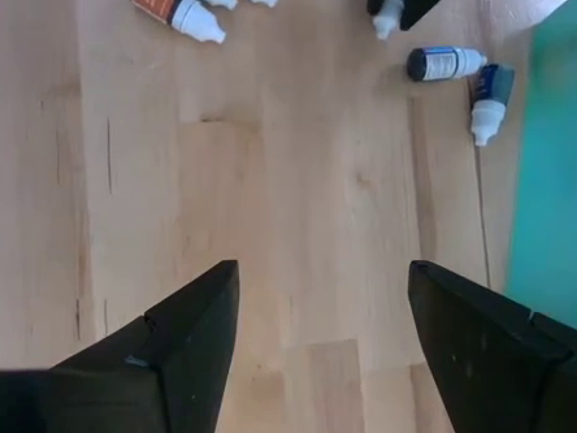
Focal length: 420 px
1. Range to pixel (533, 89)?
Looks like 10 inches.
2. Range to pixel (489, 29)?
Looks like 10 inches.
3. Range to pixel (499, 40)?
Looks like 10 inches.
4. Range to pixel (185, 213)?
Looks like 9 inches.
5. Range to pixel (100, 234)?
Looks like 8 inches.
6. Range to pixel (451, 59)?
Looks like 9 inches.
